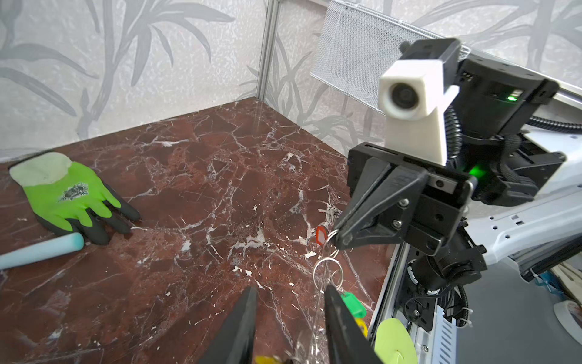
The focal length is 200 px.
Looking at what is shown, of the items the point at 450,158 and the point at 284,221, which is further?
the point at 284,221

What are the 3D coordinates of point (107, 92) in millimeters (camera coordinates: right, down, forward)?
(-440, -200, 490)

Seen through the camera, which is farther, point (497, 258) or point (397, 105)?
point (497, 258)

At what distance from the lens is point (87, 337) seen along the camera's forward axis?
26.5 centimetres

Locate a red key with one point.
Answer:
(321,236)

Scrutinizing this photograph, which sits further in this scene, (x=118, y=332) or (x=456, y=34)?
(x=456, y=34)

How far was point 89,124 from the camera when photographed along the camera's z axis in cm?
49.4

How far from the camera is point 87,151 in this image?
45.9 cm

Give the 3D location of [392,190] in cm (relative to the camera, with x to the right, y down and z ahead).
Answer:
(7.9, 0.6, 15.8)

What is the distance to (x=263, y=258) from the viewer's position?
400 millimetres

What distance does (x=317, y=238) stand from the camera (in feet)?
1.490

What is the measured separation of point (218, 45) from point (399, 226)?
2.379ft

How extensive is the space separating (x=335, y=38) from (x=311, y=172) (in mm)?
384

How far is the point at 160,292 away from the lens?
0.317 m

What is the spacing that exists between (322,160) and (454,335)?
49.4 centimetres

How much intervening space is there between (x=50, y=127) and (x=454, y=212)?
2.371 feet

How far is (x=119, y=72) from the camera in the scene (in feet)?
1.610

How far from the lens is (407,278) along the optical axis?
1.455 feet
